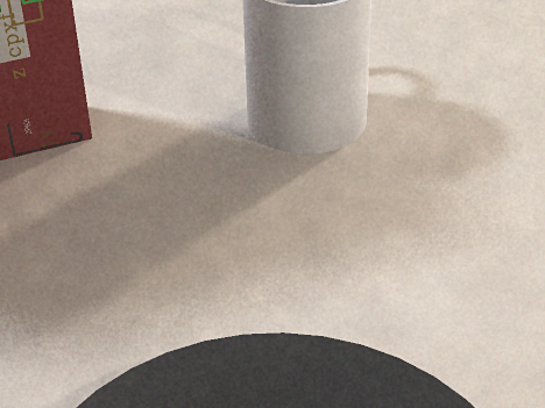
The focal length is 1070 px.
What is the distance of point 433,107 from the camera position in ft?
2.525

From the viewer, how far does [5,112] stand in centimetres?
70.8

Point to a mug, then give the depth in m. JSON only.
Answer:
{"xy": [306, 48], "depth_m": 0.677}

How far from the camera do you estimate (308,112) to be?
0.707 meters

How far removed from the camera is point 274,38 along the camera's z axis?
2.229ft

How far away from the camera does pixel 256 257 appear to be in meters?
0.647

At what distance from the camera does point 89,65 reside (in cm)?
82.5

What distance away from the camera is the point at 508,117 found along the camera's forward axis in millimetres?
758

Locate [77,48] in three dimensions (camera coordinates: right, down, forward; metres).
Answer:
(-0.128, -0.102, 0.701)

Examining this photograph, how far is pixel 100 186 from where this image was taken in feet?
2.312
